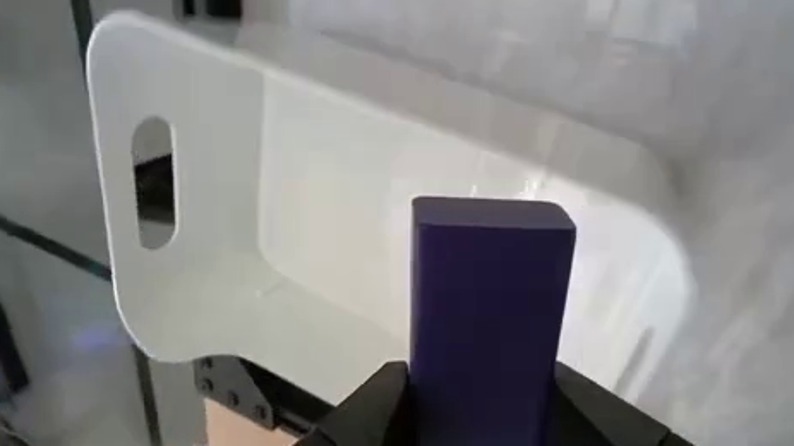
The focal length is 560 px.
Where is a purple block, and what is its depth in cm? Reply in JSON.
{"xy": [493, 249], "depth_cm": 8.4}
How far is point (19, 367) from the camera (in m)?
2.74
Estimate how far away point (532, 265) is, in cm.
8.5
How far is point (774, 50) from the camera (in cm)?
16.3
